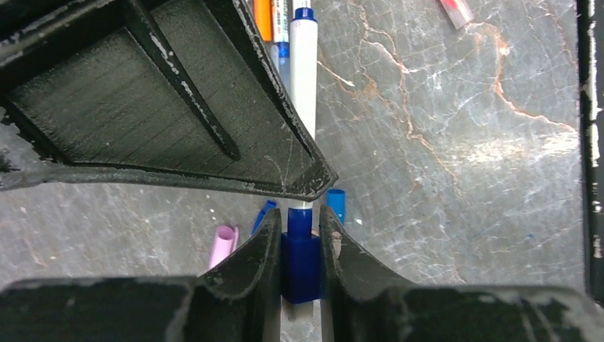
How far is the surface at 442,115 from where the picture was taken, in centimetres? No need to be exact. 24 centimetres or so.
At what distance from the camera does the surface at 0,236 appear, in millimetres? The camera is 378 millimetres from the surface at 0,236.
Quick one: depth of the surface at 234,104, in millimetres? Estimated at 103 millimetres.
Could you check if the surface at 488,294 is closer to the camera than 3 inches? yep
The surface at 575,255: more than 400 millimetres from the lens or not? nope
